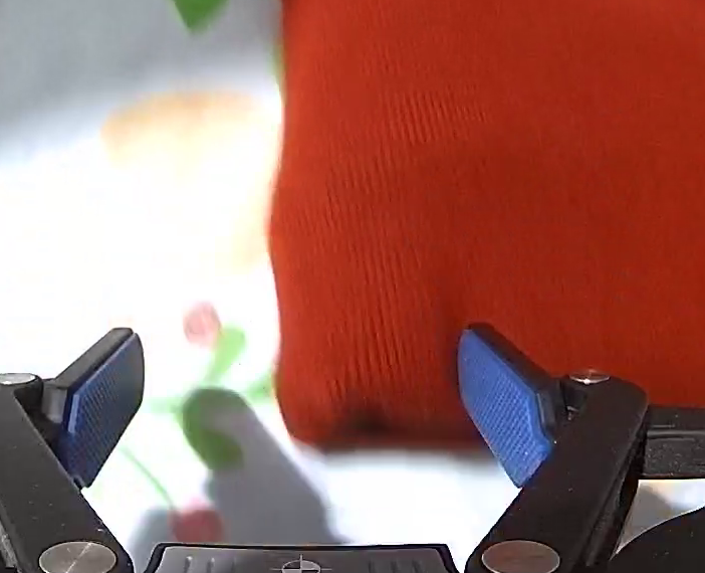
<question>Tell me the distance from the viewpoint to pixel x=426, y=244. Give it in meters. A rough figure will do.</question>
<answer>~0.17 m</answer>
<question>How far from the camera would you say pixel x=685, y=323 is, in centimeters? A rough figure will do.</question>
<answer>~20 cm</answer>
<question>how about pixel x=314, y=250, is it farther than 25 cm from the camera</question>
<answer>no</answer>
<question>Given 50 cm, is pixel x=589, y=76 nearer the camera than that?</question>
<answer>yes</answer>
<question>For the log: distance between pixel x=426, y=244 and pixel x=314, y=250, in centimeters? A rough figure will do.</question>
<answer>~3 cm</answer>
